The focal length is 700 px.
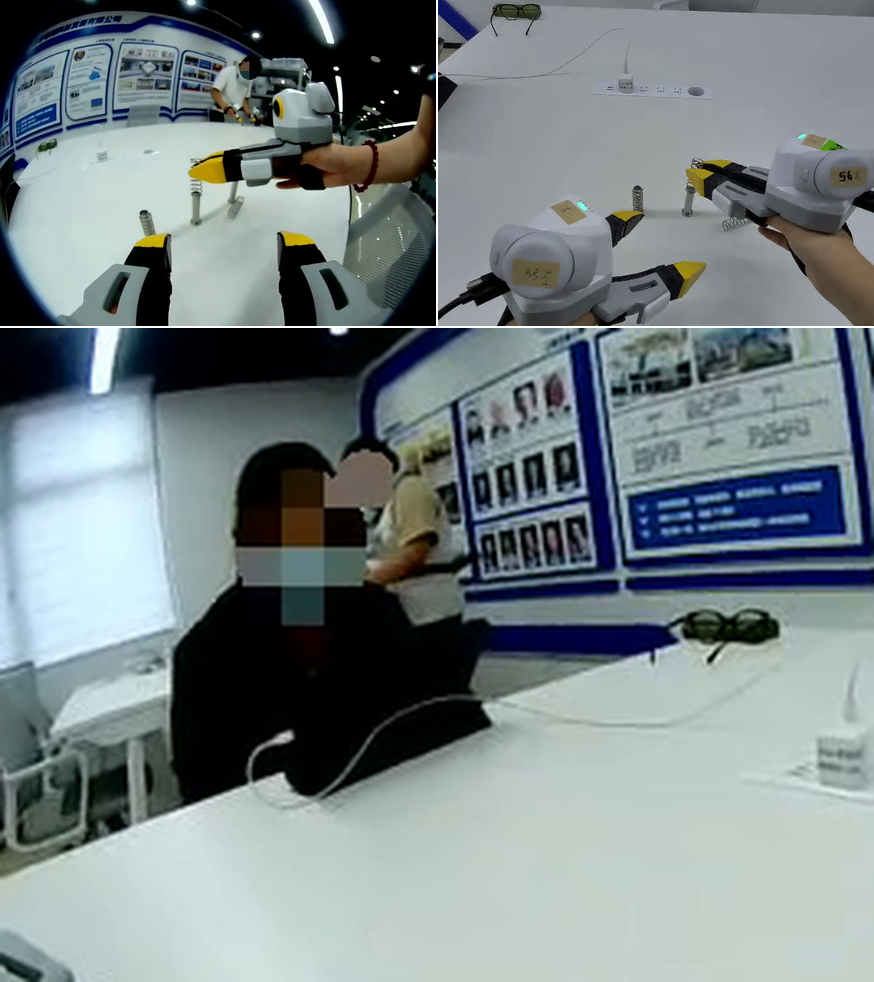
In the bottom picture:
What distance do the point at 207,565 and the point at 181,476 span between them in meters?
0.64

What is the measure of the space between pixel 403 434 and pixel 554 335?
154.8cm

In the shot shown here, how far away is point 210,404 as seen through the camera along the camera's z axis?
14.671 ft

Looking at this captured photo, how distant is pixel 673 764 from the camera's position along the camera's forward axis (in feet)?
1.69

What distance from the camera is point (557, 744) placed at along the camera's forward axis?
0.64 m

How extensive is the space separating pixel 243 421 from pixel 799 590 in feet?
12.75

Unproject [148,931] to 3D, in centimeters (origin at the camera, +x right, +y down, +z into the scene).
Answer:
(-20.7, 17.3, 41.4)

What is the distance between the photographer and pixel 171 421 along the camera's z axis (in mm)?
4343

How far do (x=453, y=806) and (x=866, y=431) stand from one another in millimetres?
2033

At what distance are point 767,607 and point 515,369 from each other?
181.1 centimetres

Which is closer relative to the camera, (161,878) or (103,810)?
(161,878)

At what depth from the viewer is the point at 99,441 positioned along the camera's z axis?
4.10 m

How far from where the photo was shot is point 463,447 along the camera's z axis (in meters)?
3.80

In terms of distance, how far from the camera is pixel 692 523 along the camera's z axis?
8.343ft

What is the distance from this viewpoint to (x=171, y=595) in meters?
4.38

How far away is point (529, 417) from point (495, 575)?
0.91m

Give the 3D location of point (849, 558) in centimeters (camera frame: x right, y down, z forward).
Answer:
(134.1, -35.7, 197.7)

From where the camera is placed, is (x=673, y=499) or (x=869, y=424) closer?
(x=869, y=424)

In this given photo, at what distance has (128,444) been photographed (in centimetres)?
420.8

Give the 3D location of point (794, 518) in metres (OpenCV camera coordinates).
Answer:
(1.212, -0.507, 2.141)

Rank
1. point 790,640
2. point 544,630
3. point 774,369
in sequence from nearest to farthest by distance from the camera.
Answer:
point 790,640, point 774,369, point 544,630

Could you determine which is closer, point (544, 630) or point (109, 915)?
point (109, 915)

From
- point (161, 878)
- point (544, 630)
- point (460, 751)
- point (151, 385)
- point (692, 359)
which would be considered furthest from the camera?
point (151, 385)
